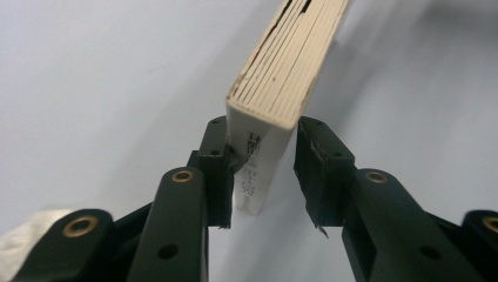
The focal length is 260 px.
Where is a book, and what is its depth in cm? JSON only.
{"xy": [270, 91], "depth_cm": 7.7}
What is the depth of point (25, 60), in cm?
22.0
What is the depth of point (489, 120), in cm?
20.3
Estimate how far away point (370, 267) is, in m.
0.062
